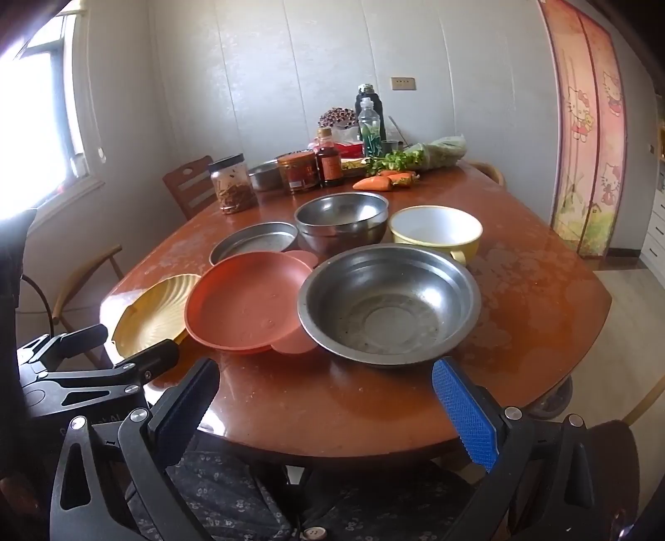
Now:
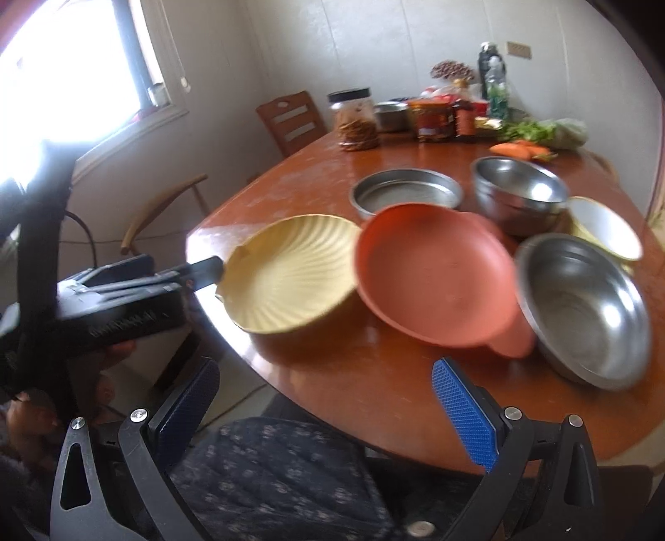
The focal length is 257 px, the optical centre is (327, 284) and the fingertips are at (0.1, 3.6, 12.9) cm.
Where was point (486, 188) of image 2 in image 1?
[304, 228]
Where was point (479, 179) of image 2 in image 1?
[299, 222]
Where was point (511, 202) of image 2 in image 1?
[326, 233]
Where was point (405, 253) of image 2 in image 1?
[236, 295]
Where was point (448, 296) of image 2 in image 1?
[262, 321]
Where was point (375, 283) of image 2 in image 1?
[205, 320]
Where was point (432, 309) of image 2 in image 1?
[248, 333]
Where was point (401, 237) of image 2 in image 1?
[234, 283]
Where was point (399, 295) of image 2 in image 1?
[226, 327]
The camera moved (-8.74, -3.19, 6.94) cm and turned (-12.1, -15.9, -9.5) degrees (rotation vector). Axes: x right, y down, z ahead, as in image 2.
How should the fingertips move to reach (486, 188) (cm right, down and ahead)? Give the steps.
Match in image 1: (304, 228)
Lens distortion: too large to triangulate
Depth by eye ≈ 19.9 cm
Right of the camera ≈ 15.1 cm
Down from the camera ≈ -9.1 cm
Offset = (right, down, depth) − fingertips = (15.1, -9.1, 19.9) − (0.1, 3.6, 12.9) = (15.0, -12.7, 7.0) cm
Would the fingertips close on that exact spot? no
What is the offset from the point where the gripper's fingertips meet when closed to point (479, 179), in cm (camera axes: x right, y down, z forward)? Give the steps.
Match in image 1: (299, 222)
Lens distortion: too large to triangulate
Depth by eye ≈ 20.5 cm
Right of the camera ≈ 14.8 cm
Down from the camera ≈ -10.2 cm
Offset = (right, down, depth) − fingertips = (14.8, -10.2, 20.5) − (0.1, 3.6, 12.9) = (14.7, -13.8, 7.6) cm
Would the fingertips close on that exact spot? no
